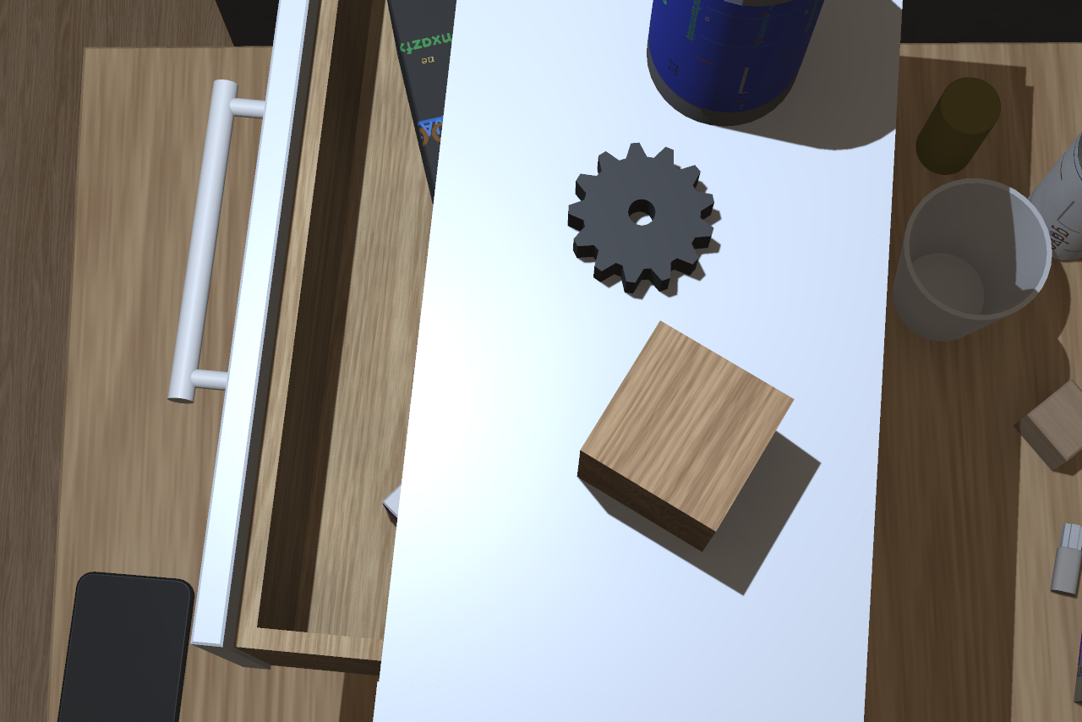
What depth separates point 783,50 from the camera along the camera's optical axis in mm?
643

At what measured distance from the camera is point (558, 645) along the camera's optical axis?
661mm

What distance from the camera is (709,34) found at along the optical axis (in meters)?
0.629

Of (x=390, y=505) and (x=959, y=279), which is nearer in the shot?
(x=390, y=505)

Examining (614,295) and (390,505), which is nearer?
(614,295)

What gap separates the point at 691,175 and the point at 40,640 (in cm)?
143.0

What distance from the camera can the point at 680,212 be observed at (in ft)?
2.241

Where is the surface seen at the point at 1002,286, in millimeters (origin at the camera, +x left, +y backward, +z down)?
(-283, -1127, -46)

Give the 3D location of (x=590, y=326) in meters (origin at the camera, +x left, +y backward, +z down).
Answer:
(-0.019, -0.689, -0.013)

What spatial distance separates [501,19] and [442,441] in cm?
16.9

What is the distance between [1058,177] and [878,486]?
215mm

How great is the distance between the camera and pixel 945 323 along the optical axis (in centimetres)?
108.7

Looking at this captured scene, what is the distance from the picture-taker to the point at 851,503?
67.3cm

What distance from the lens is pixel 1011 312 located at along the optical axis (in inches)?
41.50

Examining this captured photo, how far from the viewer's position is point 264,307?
709mm

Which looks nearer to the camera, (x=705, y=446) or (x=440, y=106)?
(x=705, y=446)

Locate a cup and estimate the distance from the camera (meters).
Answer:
(969,259), 1.158 meters

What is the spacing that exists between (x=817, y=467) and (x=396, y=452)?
222 mm

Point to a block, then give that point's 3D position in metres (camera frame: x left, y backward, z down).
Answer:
(1055, 426), at (-0.310, -1.107, 0.039)
